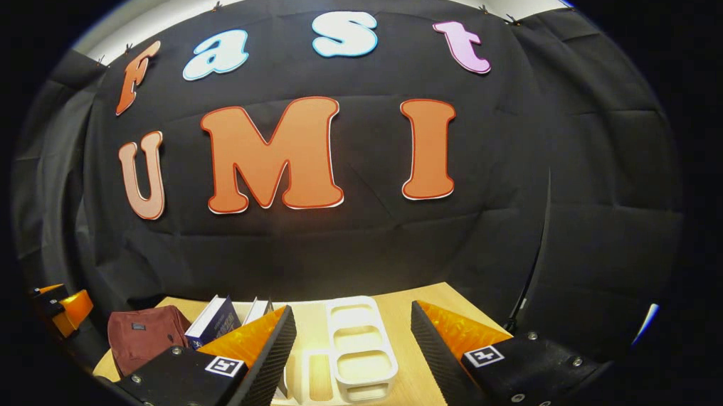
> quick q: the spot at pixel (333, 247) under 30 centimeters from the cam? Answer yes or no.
no
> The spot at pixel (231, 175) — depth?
49.6 centimeters
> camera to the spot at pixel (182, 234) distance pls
52.6 centimeters
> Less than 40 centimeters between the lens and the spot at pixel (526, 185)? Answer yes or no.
no
